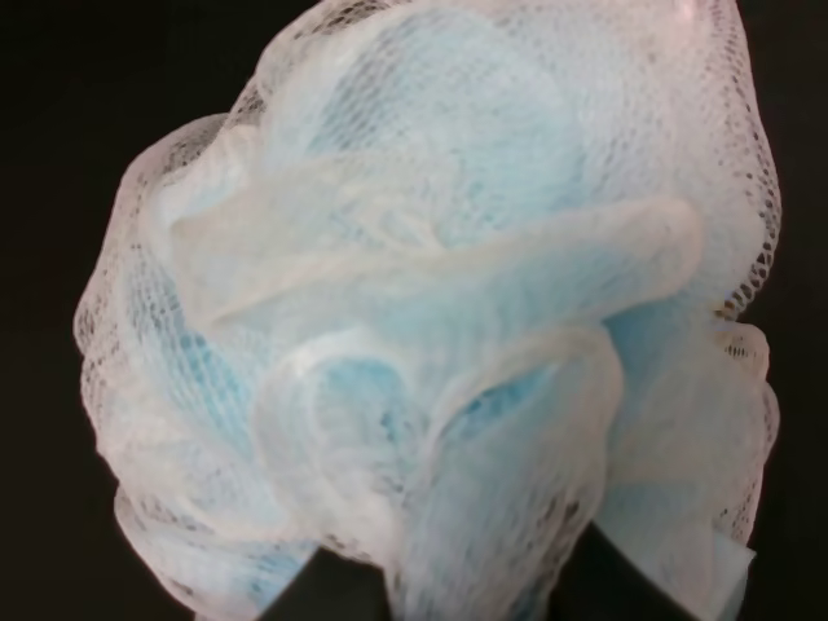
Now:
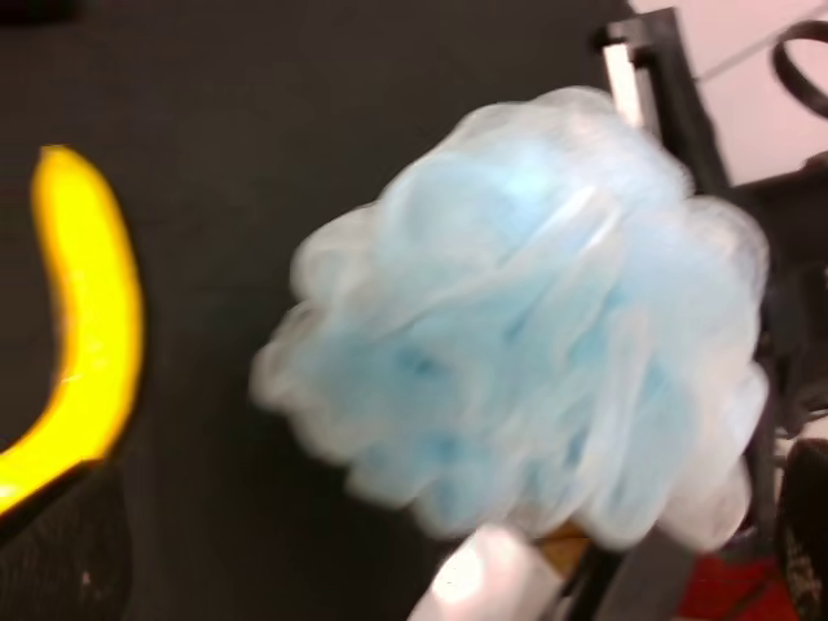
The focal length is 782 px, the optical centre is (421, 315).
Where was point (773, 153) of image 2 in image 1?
out of view
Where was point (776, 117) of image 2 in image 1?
out of view
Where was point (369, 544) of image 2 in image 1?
out of view
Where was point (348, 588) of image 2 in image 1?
out of view
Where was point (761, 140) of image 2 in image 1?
out of view
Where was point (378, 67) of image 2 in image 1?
out of view
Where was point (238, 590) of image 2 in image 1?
out of view
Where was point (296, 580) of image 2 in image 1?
out of view
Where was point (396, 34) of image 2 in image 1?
out of view
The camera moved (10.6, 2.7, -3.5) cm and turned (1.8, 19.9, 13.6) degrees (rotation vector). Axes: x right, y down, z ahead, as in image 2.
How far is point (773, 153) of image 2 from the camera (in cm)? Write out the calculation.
Same point in image 1: out of view, so can't triangulate
Estimated depth ≈ 62.7 cm
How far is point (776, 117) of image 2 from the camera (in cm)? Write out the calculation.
Same point in image 1: out of view, so can't triangulate
Estimated depth ≈ 61.7 cm
